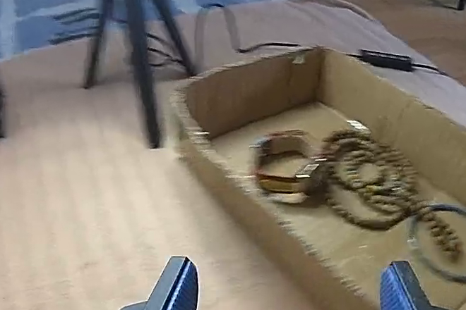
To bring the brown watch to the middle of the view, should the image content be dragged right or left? Left
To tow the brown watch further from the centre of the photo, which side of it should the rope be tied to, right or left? Right
